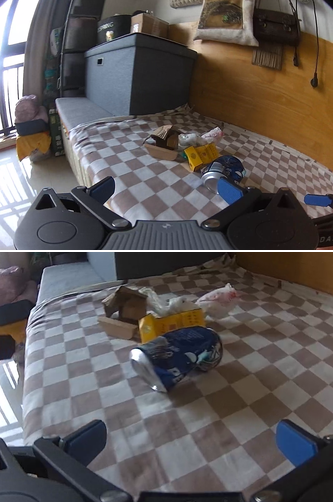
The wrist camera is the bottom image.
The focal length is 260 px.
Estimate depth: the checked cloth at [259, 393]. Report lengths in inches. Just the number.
11.9
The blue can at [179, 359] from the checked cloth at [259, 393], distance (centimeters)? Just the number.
10.3
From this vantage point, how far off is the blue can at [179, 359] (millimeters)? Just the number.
288
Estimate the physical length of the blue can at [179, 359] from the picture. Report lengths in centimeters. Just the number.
10.9
